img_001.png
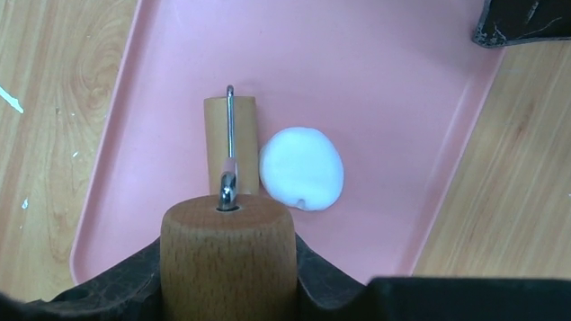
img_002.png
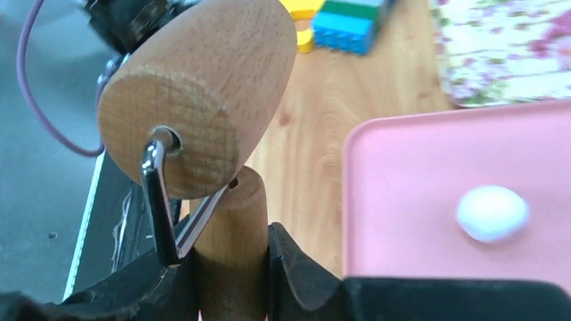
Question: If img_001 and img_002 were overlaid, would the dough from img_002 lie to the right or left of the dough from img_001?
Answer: Right

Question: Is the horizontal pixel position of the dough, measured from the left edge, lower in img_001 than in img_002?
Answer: Yes

